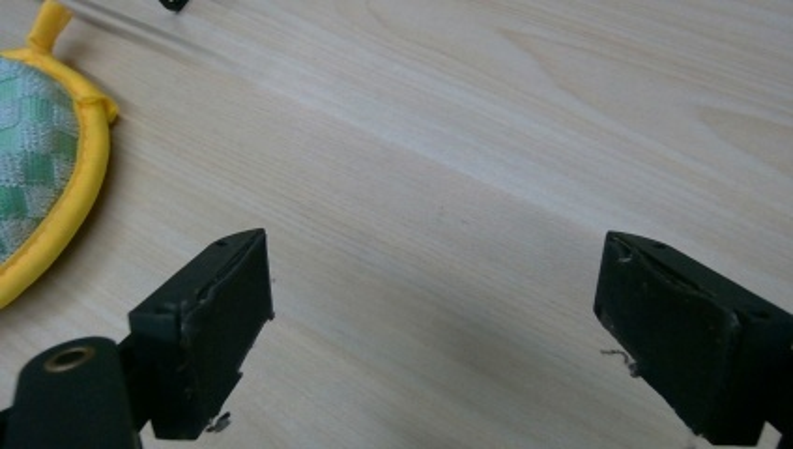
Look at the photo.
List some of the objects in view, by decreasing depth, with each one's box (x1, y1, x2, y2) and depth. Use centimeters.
- small black object: [206, 412, 232, 432]; 14.3 cm
- small black object: [595, 232, 793, 445]; 7.4 cm
- small black object: [0, 230, 273, 449]; 7.4 cm

